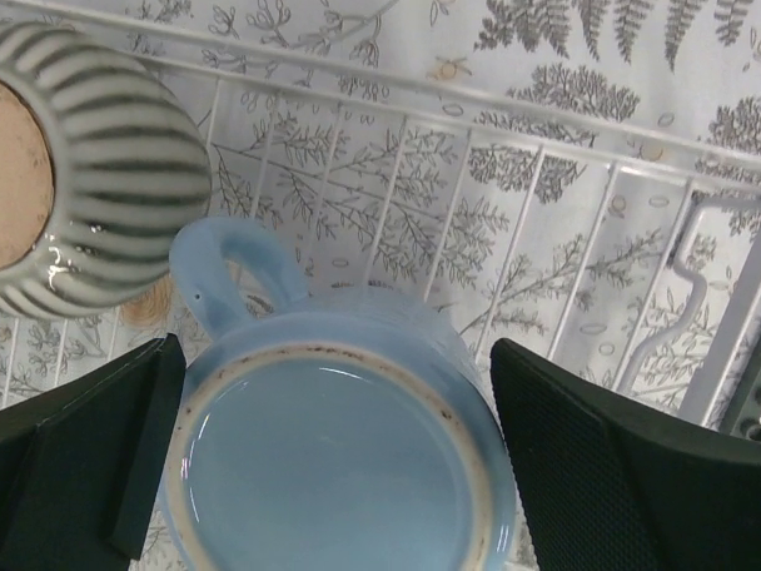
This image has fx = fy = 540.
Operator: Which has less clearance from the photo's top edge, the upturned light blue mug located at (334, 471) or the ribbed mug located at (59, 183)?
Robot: the ribbed mug
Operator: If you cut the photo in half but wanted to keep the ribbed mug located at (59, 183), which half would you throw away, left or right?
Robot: right
